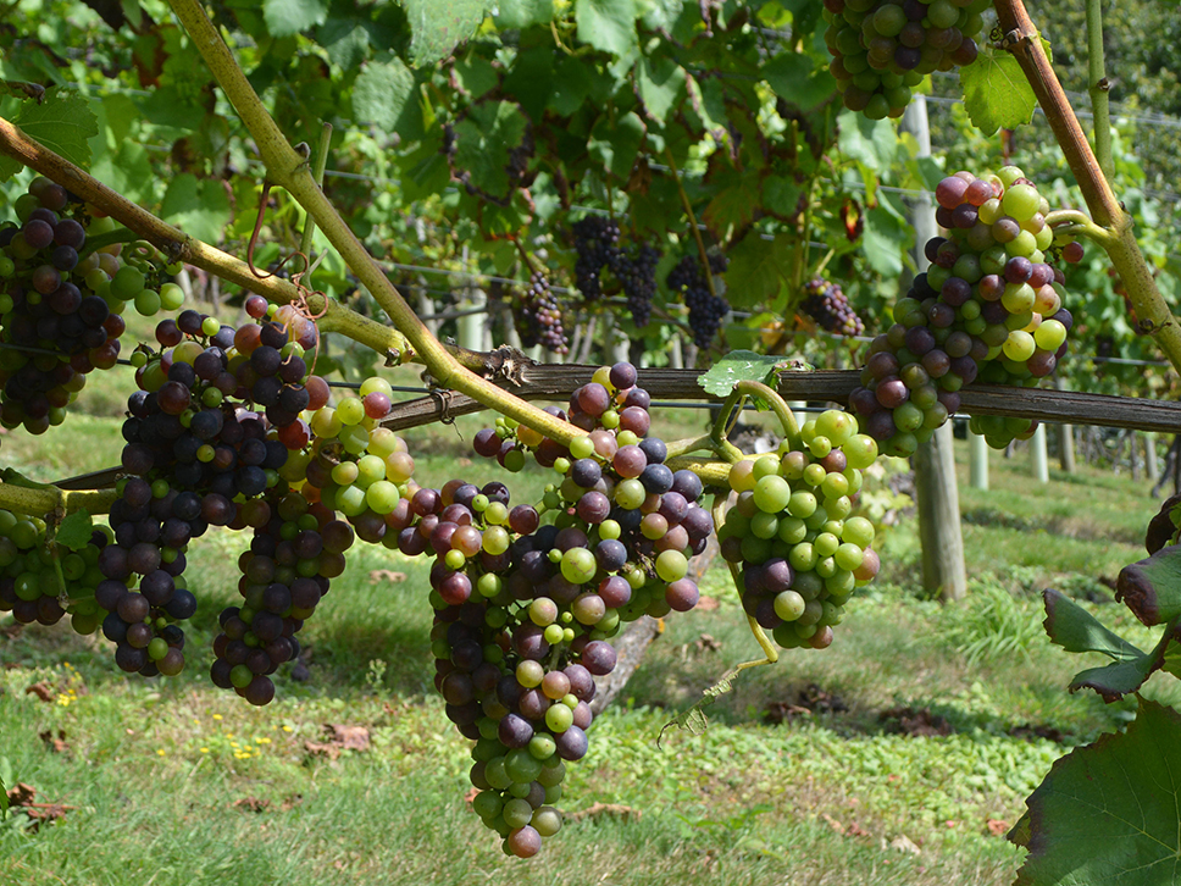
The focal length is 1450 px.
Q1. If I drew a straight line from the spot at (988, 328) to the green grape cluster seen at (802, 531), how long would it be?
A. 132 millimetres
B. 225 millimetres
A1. A. 132 millimetres

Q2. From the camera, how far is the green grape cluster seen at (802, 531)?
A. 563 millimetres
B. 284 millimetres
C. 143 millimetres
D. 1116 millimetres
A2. A. 563 millimetres

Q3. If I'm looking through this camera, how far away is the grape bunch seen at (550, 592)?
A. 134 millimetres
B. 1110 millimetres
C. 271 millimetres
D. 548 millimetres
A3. D. 548 millimetres

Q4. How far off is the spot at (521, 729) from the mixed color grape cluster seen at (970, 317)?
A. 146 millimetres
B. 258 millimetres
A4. B. 258 millimetres

